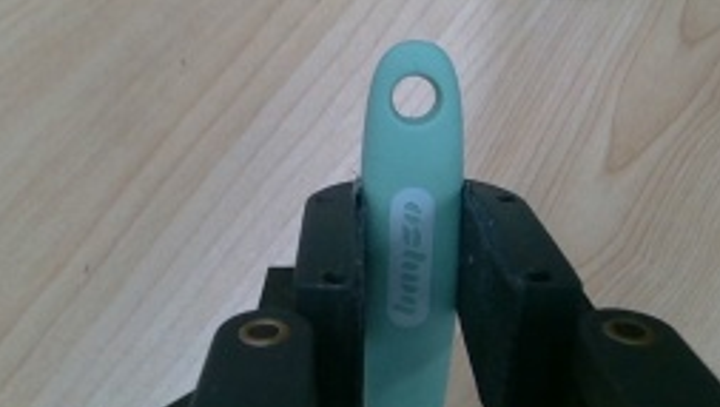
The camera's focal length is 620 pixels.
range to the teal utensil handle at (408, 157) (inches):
4
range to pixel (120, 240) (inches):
8
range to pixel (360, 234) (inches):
4
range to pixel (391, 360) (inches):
5
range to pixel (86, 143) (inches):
9
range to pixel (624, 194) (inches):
8
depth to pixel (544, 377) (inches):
3
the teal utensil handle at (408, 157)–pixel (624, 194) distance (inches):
5
